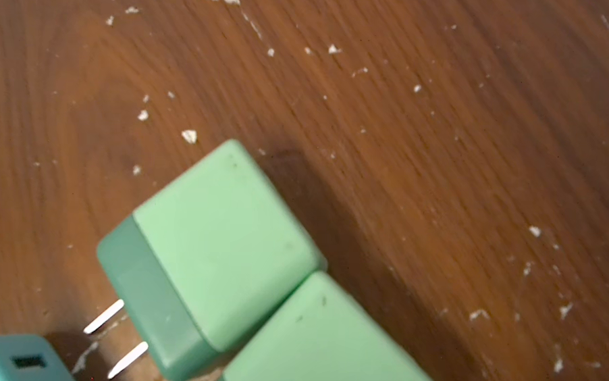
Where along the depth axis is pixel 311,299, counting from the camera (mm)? 106 mm
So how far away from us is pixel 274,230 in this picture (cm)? 11.2 cm
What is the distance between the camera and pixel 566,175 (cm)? 12.8 cm
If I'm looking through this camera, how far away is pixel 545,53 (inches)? 5.4 in
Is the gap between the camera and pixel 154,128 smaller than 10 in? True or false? true
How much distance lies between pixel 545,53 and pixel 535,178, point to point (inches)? 1.5 in
